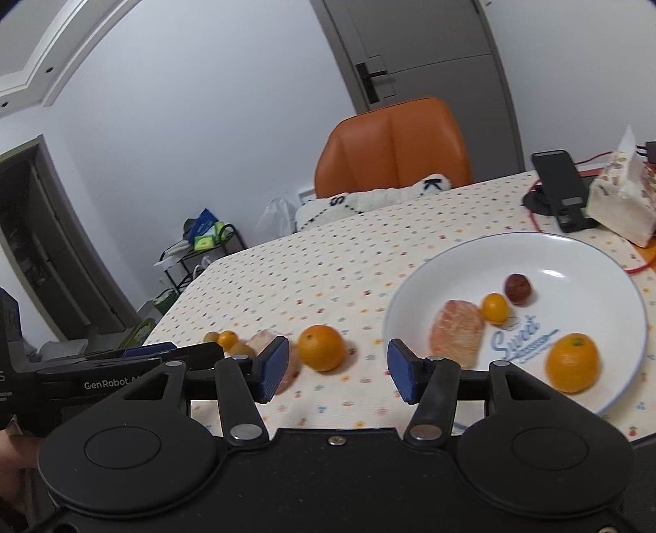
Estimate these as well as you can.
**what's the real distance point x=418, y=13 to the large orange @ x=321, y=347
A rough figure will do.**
I'd say 1728 mm.

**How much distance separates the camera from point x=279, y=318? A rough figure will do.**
Approximately 360 mm.

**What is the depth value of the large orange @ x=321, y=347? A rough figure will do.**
I'd estimate 249 mm.

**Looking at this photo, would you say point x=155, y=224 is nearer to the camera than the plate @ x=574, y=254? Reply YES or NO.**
NO

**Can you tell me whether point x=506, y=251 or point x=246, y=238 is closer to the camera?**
Going with point x=506, y=251.

